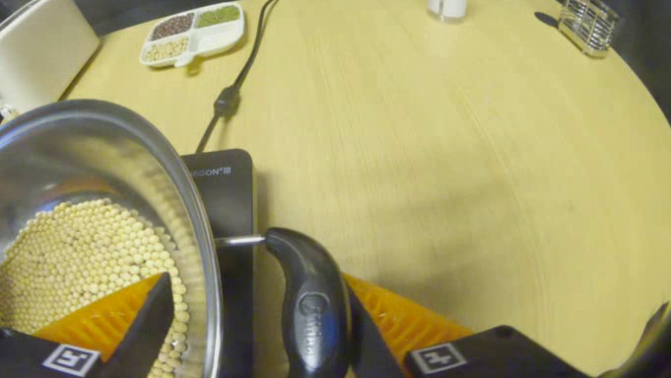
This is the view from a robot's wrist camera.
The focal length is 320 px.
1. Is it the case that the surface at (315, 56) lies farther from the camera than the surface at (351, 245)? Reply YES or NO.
YES.
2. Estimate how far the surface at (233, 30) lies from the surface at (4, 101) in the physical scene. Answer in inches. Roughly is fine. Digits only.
14
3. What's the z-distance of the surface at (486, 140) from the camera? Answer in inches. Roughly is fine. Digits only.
11
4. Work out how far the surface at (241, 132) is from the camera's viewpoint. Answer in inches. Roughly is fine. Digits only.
12
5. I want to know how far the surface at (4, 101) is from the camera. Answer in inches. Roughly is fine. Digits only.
9
